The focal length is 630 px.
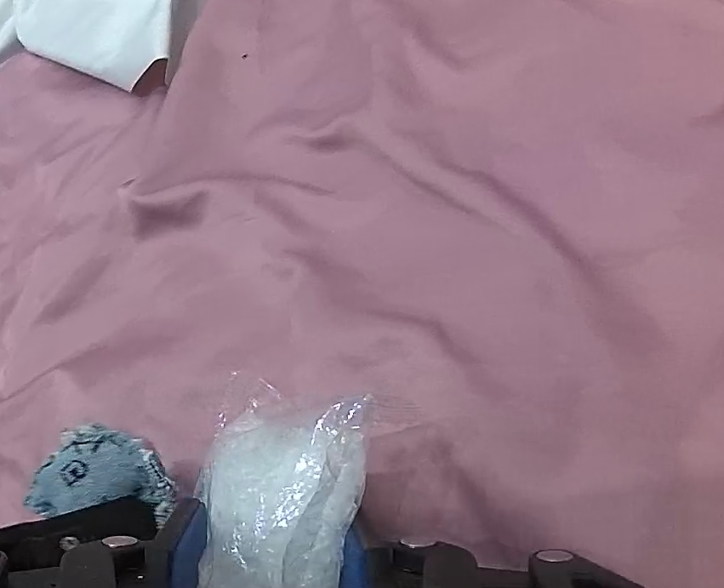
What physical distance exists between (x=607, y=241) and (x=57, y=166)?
1.037ft

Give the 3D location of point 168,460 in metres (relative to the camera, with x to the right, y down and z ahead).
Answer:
(-0.066, 0.057, 0.205)

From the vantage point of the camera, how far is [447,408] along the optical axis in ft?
0.54

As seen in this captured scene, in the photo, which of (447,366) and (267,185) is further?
(267,185)

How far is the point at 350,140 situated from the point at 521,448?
0.14m

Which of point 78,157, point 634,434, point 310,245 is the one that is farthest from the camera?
point 78,157

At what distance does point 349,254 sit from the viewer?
21.3cm

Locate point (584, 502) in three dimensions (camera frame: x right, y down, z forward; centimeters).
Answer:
(4.9, 4.3, 12.6)

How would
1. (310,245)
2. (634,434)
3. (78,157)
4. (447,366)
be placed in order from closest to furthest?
1. (634,434)
2. (447,366)
3. (310,245)
4. (78,157)

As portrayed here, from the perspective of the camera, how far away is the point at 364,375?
0.18 m

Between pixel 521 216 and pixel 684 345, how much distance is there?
6.3 centimetres

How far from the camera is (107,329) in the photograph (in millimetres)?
256

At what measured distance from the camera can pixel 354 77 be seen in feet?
0.83

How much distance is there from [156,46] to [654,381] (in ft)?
0.98

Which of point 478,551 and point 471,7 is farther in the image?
point 471,7

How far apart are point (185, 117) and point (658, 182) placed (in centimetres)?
21.7

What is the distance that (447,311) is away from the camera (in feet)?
0.59

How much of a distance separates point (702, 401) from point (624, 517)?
0.113ft

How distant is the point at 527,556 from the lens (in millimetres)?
132

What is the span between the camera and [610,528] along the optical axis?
0.12 metres

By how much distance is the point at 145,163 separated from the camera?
0.937 ft

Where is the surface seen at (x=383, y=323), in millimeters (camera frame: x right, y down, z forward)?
(6, 9, 191)

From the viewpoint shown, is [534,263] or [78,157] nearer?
[534,263]
